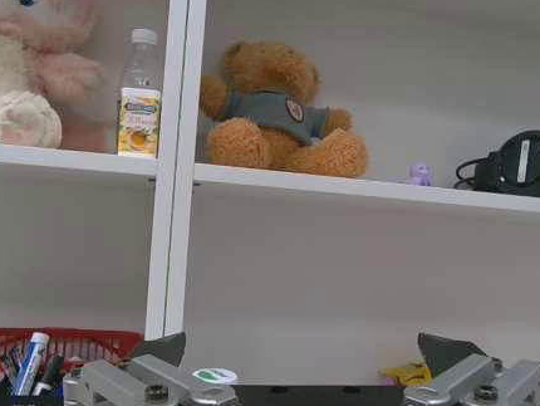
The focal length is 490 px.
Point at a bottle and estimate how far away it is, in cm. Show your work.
Location: (138, 103)
Opposite edges: (120, 92), (160, 93)
Size in pixels = sqrt((160 - 120)^2 + (93 - 92)^2) = 40 px
Actual size: about 4.3 cm
Depth = focal length * actual size / size in pixels = 490 * 4.3 / 40 = 52.7 cm
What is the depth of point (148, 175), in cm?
51.6
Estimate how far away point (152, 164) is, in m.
0.514
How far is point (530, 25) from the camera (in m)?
0.849
